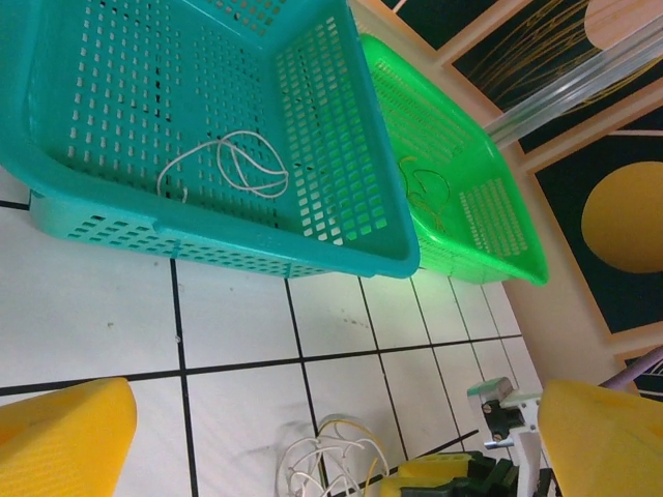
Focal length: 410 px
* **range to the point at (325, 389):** 0.328 meters.
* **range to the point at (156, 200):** 0.168 meters.
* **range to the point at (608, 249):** 0.667 meters.
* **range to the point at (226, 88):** 0.388 meters.
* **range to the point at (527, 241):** 0.604 meters.
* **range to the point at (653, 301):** 0.619 meters.
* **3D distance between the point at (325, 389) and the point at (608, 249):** 0.584 meters.
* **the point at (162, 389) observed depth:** 0.240 meters.
